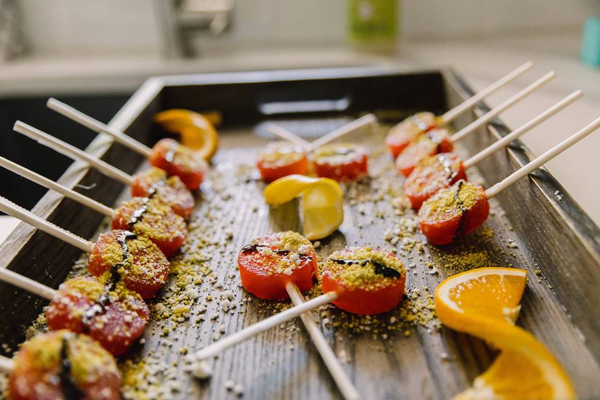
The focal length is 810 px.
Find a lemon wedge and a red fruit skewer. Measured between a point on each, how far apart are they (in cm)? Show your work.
Lemon wedge: at (311, 203), depth ~ 47.3 cm
Red fruit skewer: at (137, 182), depth ~ 48.3 cm
Offset across the image ~ 10.5 cm
Depth offset = 48.3 - 47.3 = 1.0 cm
Straight-line distance = sqrt(offset across the image**2 + depth offset**2) = sqrt(10.5**2 + 1.0**2) = 10.5 cm
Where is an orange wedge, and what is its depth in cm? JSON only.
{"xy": [190, 130], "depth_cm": 58.6}
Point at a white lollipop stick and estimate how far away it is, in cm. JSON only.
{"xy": [265, 325], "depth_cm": 37.3}
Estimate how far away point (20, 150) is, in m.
0.636
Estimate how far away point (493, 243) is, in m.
0.440
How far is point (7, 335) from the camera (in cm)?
38.0
